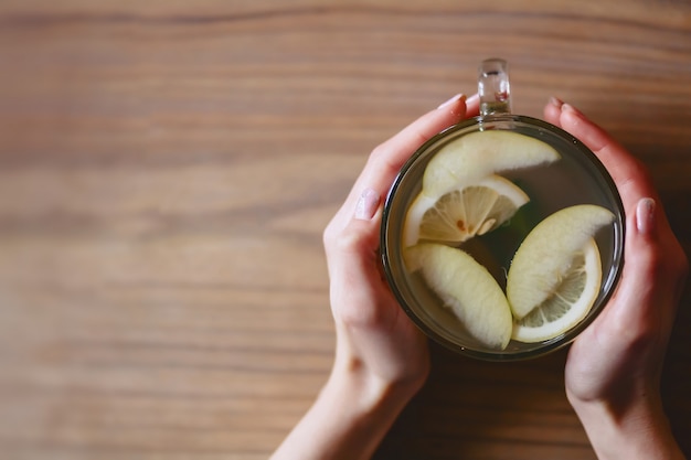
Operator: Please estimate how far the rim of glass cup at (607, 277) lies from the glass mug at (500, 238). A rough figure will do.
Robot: My estimate is 48 mm.
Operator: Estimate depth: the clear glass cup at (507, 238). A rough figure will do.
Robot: Roughly 465 mm.
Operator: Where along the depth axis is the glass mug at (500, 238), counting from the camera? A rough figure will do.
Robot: Estimated at 466 mm.
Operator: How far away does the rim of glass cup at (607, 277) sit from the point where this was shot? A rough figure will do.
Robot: Roughly 461 mm from the viewpoint.
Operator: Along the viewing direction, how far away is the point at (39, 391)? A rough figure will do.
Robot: It's about 617 mm away.
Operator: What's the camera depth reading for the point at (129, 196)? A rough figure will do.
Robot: Roughly 606 mm from the viewpoint.
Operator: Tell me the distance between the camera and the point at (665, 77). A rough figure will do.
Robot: The point at (665, 77) sits about 559 mm away.
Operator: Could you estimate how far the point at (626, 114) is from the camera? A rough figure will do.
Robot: Roughly 557 mm.
